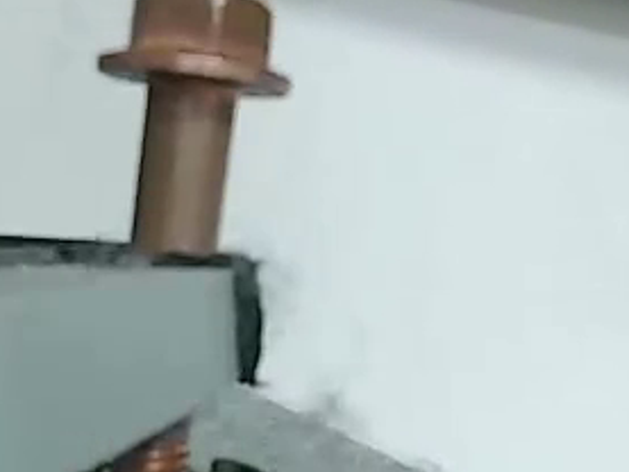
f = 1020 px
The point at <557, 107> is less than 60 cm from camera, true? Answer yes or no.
yes
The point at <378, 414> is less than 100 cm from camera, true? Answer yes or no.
yes
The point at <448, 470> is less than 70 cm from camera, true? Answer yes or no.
yes
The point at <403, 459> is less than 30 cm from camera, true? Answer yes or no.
no
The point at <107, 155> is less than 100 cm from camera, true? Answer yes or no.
yes
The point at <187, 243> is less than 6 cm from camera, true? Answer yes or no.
no
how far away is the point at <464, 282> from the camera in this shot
roughly 49.4 cm
